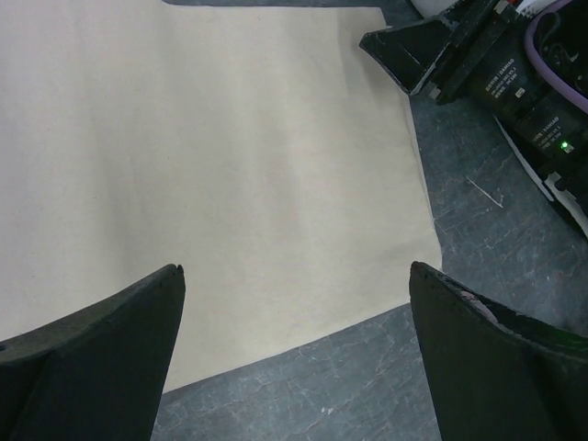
(1) What's the straight distance from the spot at pixel 118,373 over to the spot at pixel 344,194? Answer in centimeters. Number only.
Solution: 32.1
(2) the depth at the spot at pixel 153,269? Answer in centimeters. Number only.
Solution: 31.4
(3) Is the spot at pixel 344,194 or is the spot at pixel 511,103 the farther one from the camera?
Solution: spot at pixel 344,194
(4) depth of the spot at pixel 116,393
Answer in centimeters. Number only.
Solution: 9.3
